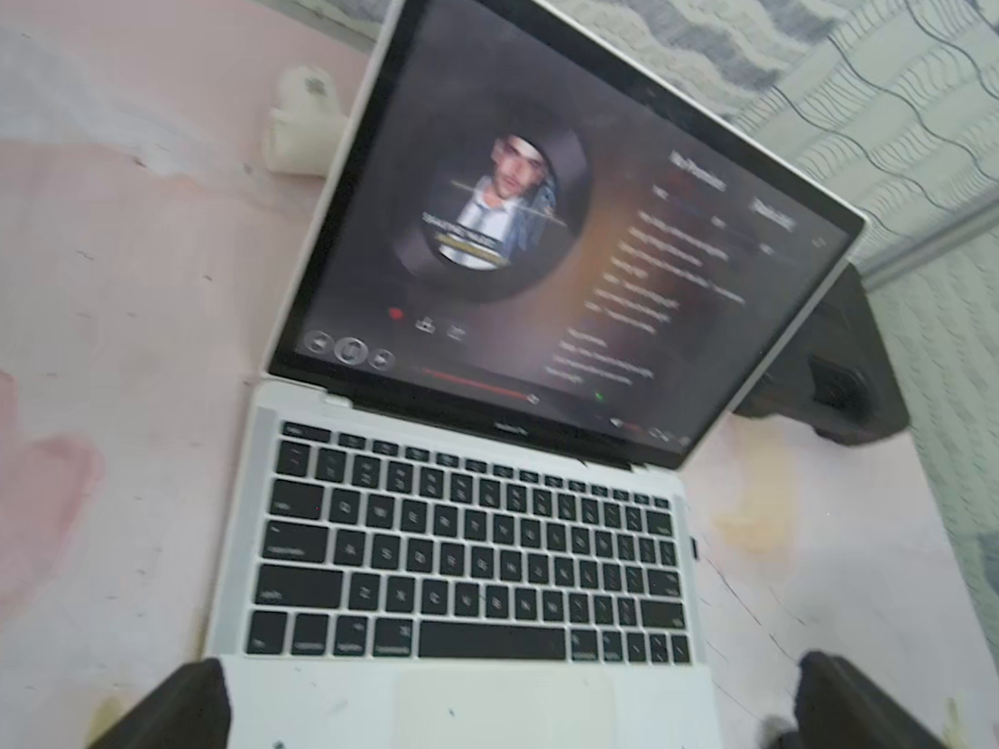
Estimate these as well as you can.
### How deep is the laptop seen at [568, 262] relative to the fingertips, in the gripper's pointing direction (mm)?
about 245 mm

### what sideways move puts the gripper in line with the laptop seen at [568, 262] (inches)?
right 1.2 in

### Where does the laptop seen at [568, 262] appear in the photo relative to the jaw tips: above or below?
above

